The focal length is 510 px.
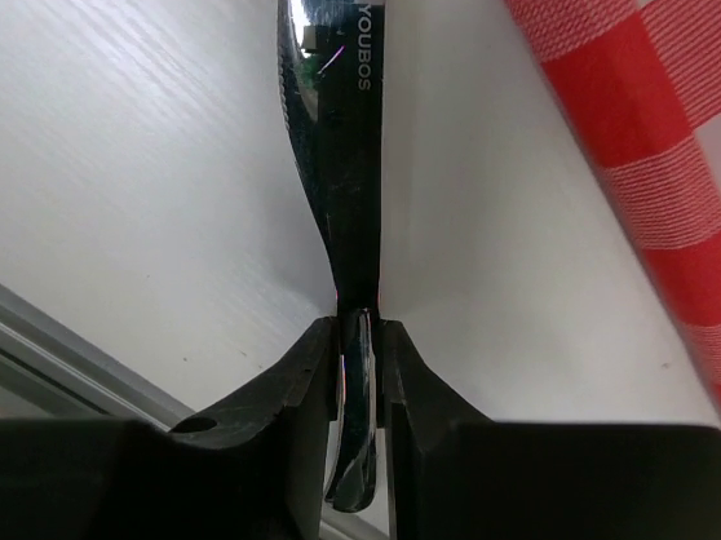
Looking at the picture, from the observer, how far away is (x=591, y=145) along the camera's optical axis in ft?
0.386

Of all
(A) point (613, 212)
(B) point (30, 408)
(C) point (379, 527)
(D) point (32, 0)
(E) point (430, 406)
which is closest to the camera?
(E) point (430, 406)

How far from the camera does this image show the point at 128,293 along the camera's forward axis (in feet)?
0.501

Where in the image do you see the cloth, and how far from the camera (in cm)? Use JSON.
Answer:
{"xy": [677, 127], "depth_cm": 10.3}

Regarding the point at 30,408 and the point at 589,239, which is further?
the point at 30,408

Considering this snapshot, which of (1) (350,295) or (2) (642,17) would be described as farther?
(1) (350,295)

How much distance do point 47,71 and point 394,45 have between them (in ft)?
0.262

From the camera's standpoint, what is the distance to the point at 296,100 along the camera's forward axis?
10.7 cm

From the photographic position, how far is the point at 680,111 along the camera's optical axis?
101 millimetres

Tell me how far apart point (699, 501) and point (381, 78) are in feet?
0.308

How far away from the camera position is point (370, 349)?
13.8 centimetres

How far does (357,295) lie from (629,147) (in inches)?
2.85

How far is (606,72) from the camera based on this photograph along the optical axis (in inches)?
3.93

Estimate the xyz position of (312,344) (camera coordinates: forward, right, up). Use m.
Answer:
(0.122, -0.012, -0.018)

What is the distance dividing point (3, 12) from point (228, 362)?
0.108 m

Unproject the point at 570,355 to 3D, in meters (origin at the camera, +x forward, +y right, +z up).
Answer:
(0.165, 0.070, -0.028)

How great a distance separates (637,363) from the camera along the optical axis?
0.167 metres

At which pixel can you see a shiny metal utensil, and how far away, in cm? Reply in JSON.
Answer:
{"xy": [343, 127], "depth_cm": 10.8}

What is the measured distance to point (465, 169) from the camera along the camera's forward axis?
12.9 cm
